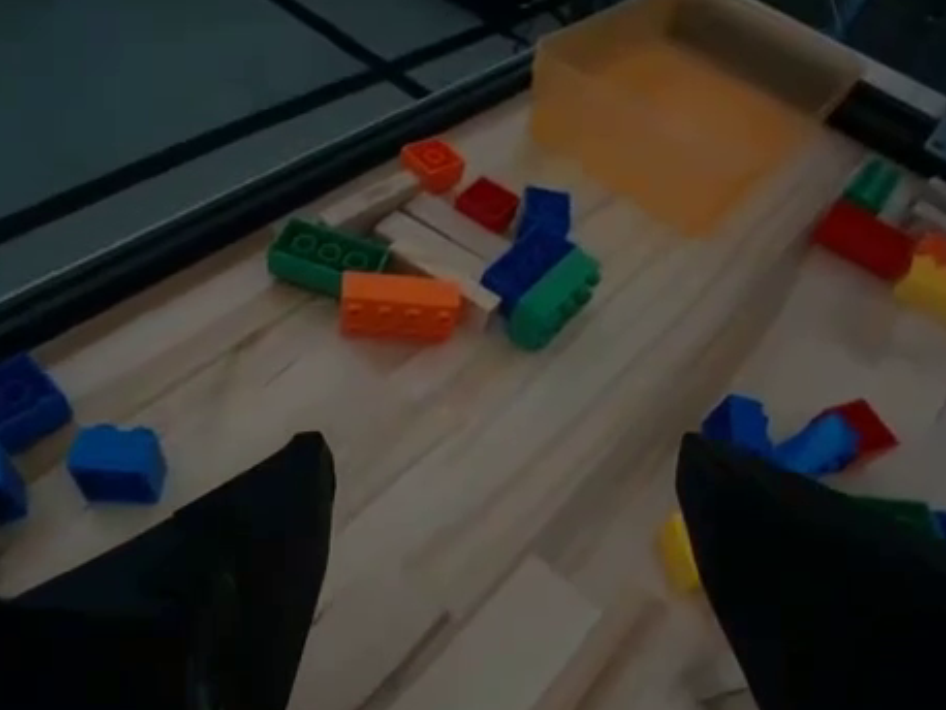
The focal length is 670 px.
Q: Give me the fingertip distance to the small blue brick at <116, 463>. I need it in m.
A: I estimate 0.229m.
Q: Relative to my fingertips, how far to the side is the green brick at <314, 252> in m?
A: Best guess: 0.092m left.
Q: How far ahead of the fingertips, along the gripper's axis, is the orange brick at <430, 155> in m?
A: Still 0.380m.
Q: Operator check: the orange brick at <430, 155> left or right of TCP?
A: Looks like left.
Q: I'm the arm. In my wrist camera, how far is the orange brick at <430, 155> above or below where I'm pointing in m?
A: Estimate: 0.028m up.
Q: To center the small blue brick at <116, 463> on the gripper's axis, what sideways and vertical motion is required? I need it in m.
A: The gripper should go 0.152m left and 0.082m down.
